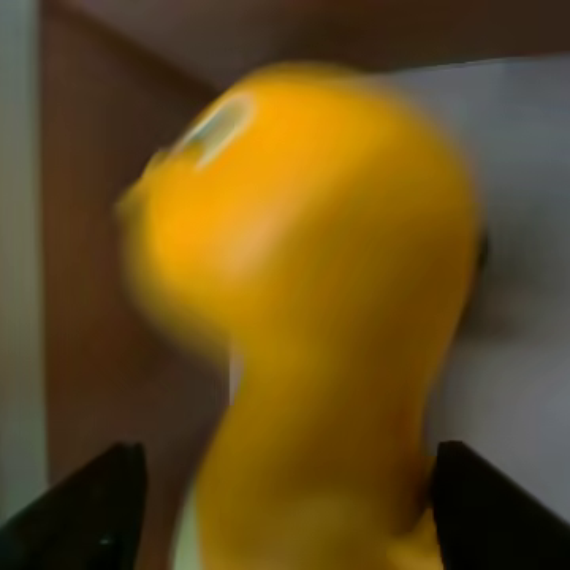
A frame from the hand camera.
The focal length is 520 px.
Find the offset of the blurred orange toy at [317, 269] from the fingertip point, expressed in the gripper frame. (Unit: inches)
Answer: Right 0.2 inches; up 1.5 inches; forward 0.2 inches
